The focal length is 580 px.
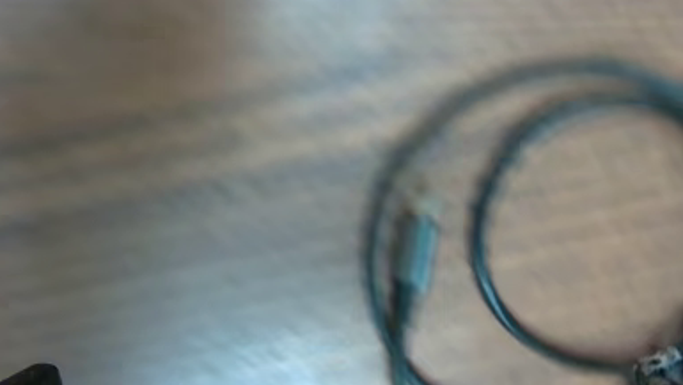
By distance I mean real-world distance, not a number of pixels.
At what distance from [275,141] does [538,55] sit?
0.08 meters

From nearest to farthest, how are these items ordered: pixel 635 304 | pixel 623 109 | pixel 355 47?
1. pixel 355 47
2. pixel 623 109
3. pixel 635 304

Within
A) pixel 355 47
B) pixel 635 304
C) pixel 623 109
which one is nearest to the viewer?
pixel 355 47

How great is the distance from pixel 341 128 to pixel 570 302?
10.4 centimetres

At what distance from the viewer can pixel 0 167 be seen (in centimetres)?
15.2

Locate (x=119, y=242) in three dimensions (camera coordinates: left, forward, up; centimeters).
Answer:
(6.3, 16.4, -1.4)

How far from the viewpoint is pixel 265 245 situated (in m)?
0.17

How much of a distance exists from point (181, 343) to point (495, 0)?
0.14 meters

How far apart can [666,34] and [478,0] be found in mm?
63

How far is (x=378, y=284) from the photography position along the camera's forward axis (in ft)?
0.60

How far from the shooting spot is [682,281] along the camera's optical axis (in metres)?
0.21

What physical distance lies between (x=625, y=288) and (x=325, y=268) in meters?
0.11

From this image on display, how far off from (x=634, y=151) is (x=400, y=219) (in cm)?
8.1

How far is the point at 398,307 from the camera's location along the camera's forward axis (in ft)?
0.61

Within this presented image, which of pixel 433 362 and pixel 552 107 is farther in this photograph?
pixel 433 362

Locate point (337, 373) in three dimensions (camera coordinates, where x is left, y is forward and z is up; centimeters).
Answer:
(0.1, 19.2, -6.0)

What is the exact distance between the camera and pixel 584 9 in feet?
0.55

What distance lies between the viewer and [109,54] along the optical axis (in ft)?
0.49

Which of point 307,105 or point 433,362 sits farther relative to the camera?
point 433,362

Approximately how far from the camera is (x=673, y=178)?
0.19 meters

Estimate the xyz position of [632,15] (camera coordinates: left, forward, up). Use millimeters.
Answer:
(-88, 171, 53)

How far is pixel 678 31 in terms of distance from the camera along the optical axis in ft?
0.58
